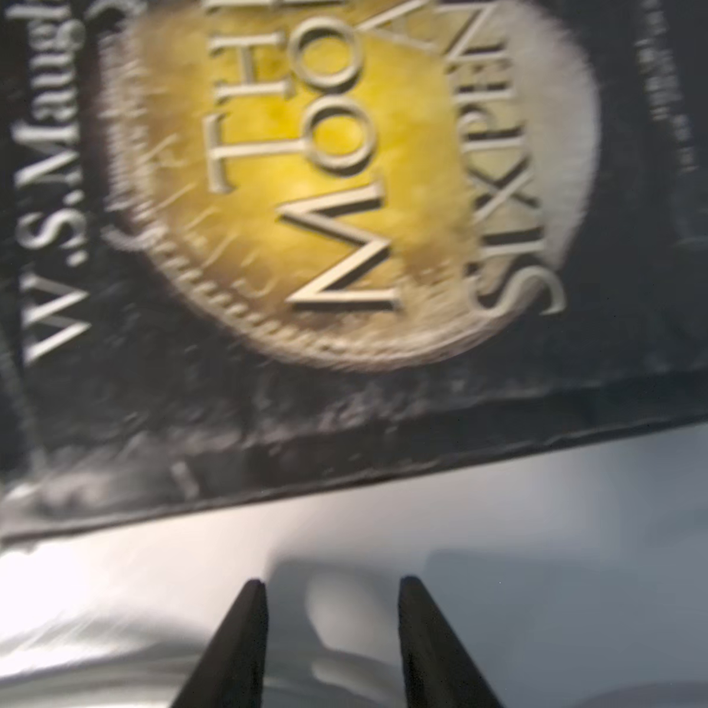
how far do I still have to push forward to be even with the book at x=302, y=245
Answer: 1.3 inches
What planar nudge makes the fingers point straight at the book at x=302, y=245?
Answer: Left by 0.2 inches, up by 2.7 inches
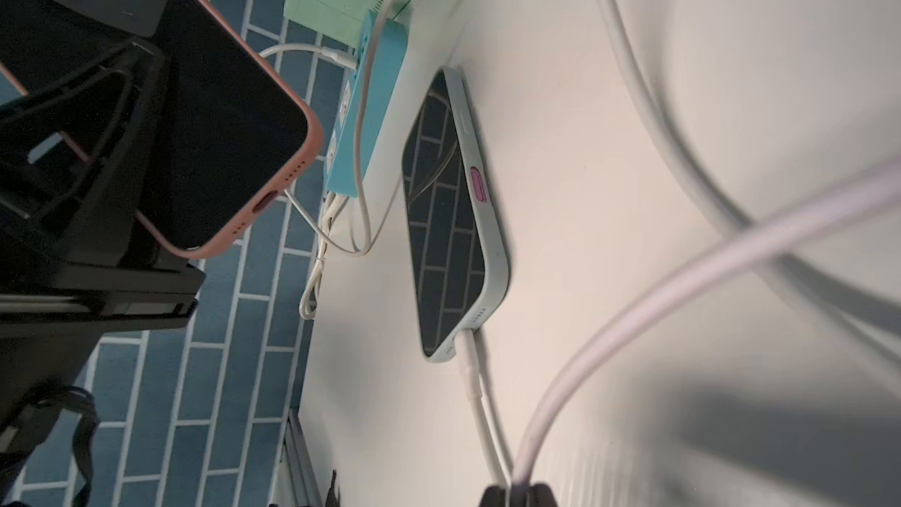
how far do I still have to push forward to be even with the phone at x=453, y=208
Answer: 5.0 inches
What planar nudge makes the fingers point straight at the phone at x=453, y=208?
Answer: Left by 1.1 inches, up by 0.7 inches
